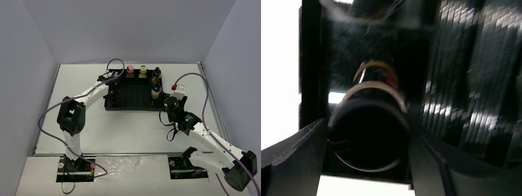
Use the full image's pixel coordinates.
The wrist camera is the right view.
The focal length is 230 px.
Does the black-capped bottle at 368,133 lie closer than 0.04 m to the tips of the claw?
yes
